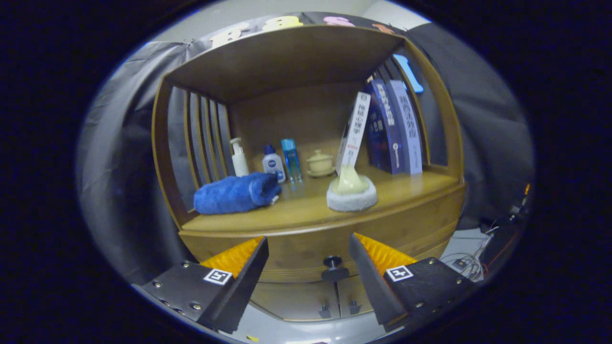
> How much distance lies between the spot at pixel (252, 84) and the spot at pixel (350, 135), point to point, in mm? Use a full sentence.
A straight line from the spot at pixel (252, 84) to the spot at pixel (350, 135) would be 345 mm long.
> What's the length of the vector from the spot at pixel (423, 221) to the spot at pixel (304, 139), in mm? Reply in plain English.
Straight-line distance, the spot at pixel (423, 221) to the spot at pixel (304, 139): 439 mm.
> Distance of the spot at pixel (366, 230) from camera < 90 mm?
No.
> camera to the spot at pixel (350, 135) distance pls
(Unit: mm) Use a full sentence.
Along the camera's viewing axis, the spot at pixel (350, 135) is 348 mm out.
